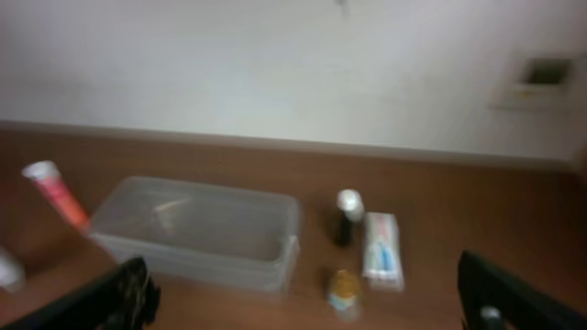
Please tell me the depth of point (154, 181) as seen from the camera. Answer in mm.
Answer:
537 mm.
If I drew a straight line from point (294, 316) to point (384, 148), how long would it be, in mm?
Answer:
Approximately 486 mm.
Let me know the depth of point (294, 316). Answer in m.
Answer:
The camera is 0.450 m from point (294, 316).
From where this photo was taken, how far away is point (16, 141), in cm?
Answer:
Close to 82.7 cm.
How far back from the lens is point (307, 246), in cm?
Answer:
The depth is 54.8 cm.
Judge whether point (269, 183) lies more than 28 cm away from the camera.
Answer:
Yes.
